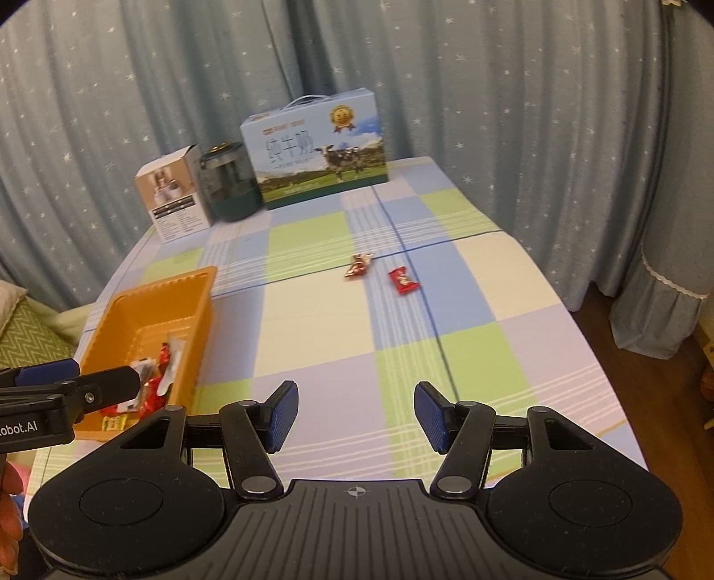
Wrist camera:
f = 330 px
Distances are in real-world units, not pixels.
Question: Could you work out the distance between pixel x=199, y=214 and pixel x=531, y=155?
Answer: 40 inches.

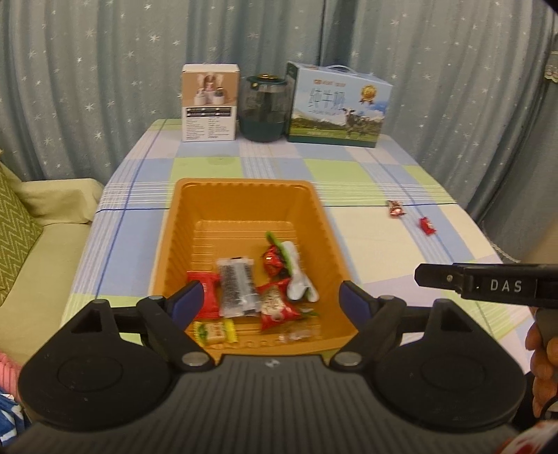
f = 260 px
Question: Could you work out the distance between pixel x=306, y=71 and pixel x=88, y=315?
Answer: 25 inches.

